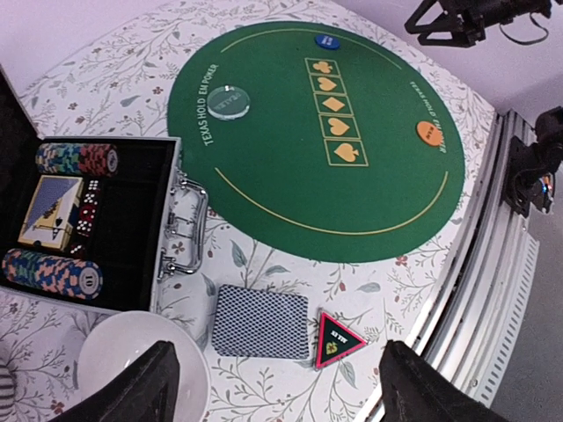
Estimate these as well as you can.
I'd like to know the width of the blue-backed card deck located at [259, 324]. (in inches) 3.4
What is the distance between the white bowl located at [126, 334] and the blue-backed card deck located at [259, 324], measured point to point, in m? 0.123
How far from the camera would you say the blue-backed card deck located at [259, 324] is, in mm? 269
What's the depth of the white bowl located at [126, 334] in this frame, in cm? 22.3
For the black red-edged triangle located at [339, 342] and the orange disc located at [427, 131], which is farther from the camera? orange disc
